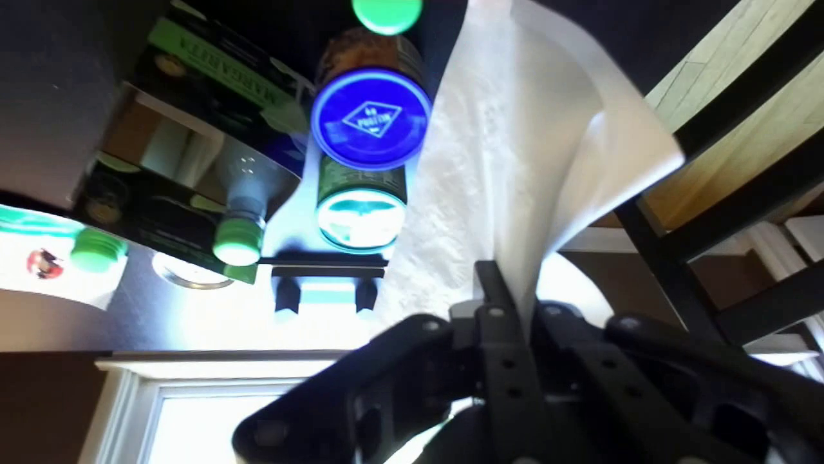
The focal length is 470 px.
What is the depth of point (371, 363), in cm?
10.4
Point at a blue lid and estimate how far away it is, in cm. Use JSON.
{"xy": [373, 105], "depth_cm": 33.1}
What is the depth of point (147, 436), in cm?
122.3
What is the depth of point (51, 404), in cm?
112.9
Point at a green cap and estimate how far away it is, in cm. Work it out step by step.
Location: (239, 239)
Opposite edges: (235, 265), (240, 218)
Apparent span = √((240 - 235)² + (265 - 218)²) = 47 px
Physical span ≈ 2.8 cm
Distance from the camera = focal length · physical span / apparent span = 470 · 2.8 / 47 = 28.0 cm
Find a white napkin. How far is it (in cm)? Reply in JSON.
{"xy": [550, 144], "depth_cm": 14.6}
